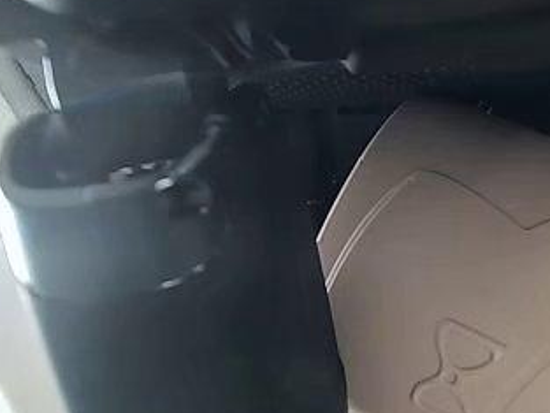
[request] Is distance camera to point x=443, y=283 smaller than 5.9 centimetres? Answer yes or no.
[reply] no
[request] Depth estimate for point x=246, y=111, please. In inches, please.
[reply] about 2.6 inches
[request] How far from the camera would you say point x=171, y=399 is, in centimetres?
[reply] about 6.9 centimetres
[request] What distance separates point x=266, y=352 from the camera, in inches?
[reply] about 2.8 inches
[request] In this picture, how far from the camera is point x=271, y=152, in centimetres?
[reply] about 6.8 centimetres
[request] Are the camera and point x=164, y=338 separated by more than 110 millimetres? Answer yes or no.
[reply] no
